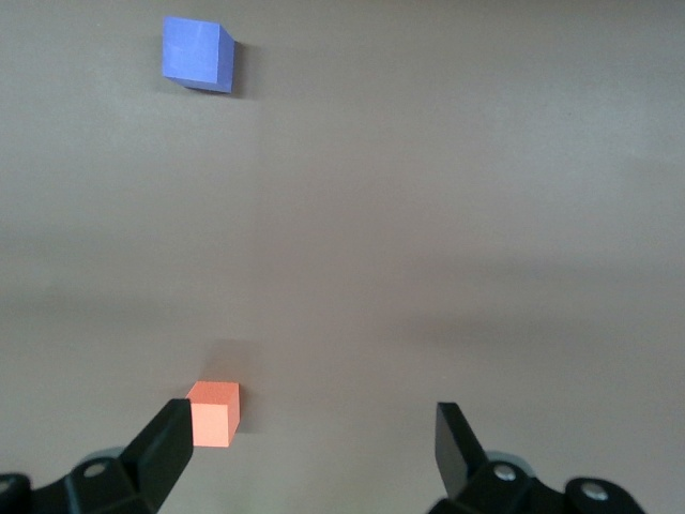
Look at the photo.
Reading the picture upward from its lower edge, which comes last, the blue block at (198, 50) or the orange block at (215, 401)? The blue block.
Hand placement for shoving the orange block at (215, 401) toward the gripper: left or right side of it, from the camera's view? Left.
